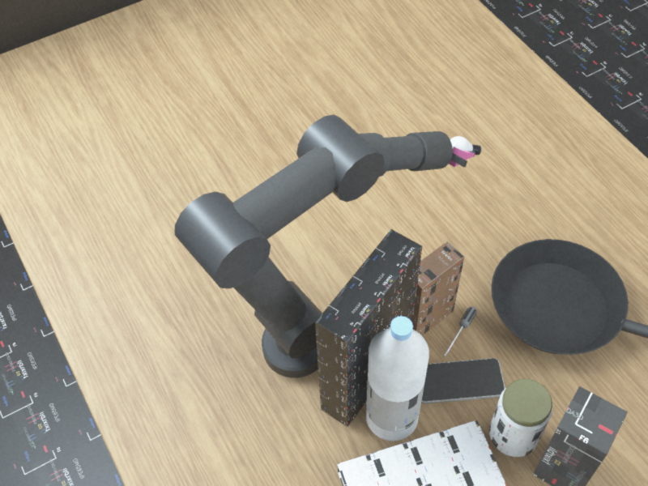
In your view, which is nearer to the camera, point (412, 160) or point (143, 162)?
point (412, 160)

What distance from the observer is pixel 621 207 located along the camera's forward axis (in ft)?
5.469

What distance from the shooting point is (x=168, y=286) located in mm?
1587

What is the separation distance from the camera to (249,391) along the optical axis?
1.461 m

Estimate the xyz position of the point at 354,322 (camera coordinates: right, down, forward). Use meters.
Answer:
(0.043, 0.112, 1.187)

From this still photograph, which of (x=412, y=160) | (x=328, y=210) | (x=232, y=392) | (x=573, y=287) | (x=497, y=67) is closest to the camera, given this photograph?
(x=412, y=160)

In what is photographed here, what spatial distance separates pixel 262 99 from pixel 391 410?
83.2 centimetres

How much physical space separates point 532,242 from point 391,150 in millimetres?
433

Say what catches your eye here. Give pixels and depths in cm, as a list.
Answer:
- box (580,441): 119.5 cm
- jar (521,417): 127.9 cm

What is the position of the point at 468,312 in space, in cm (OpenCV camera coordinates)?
(26.0, 12.4, 152.0)

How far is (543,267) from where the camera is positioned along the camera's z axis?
158.7cm

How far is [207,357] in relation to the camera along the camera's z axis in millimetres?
1500

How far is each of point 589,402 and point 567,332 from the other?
29.7 cm

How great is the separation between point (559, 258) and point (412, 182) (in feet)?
1.078

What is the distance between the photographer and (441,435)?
137.0 centimetres

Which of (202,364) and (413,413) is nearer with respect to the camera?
(413,413)

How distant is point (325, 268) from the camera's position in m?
1.602

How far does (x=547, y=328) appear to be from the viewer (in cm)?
151.3
